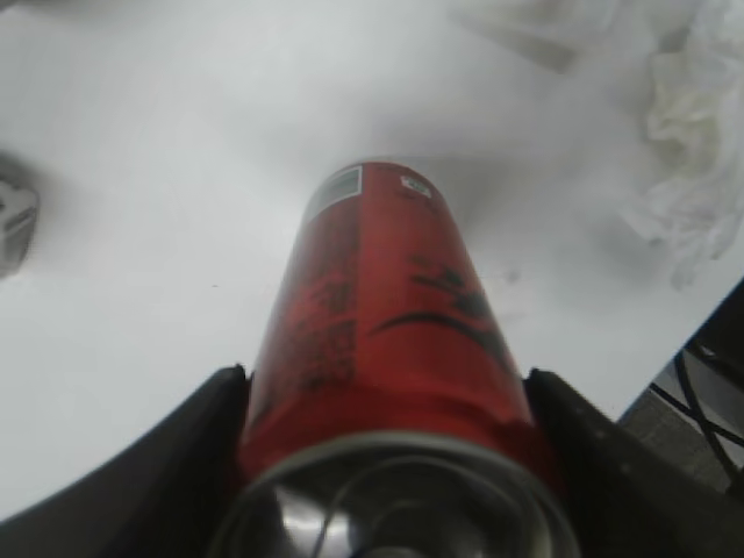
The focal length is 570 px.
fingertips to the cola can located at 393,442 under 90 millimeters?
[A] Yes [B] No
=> [A]
